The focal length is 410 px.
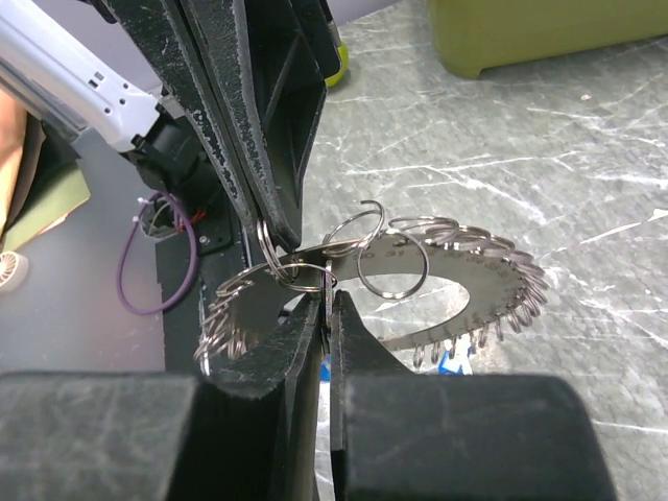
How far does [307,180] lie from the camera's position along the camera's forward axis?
1.846 ft

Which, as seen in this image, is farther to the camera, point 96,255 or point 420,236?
point 96,255

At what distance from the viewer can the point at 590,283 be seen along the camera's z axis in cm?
40.9

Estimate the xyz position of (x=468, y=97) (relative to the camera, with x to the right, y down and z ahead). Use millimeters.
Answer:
(172, -205, 554)

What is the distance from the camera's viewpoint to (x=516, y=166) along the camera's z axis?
0.49m

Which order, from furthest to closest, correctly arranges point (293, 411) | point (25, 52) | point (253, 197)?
point (25, 52), point (253, 197), point (293, 411)

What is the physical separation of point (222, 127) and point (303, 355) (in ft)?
0.23

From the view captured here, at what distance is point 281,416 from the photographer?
0.06 m

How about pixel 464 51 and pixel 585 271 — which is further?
pixel 464 51

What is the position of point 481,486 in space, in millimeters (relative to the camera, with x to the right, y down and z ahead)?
(10, 17, 28)

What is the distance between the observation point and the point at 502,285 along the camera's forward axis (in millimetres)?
172

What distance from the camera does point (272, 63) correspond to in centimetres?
14.0

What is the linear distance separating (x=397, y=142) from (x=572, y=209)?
230 mm

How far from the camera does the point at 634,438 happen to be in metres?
0.34

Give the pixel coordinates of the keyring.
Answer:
(438, 282)

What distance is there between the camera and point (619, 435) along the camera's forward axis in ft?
1.14

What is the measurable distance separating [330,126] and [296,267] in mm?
493

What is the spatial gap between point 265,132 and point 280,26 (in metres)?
0.05
